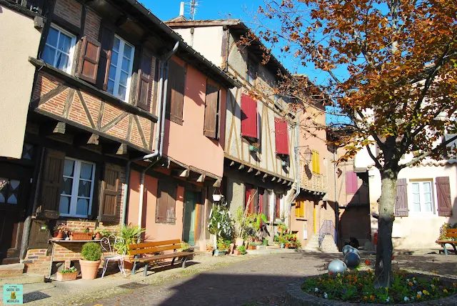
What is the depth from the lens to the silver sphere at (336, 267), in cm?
697.7
